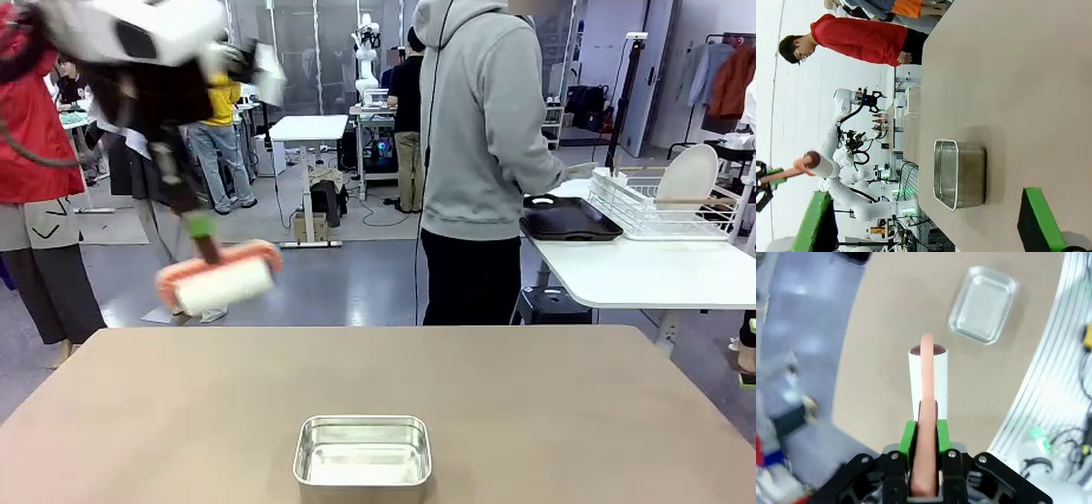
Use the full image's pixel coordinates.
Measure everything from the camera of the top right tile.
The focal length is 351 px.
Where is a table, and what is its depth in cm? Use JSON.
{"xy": [1088, 61], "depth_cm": 33.7}
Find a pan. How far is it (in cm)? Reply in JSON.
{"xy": [958, 175], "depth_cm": 57.3}
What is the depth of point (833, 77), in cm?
469.6
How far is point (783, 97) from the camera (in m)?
4.44
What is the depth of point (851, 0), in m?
3.78
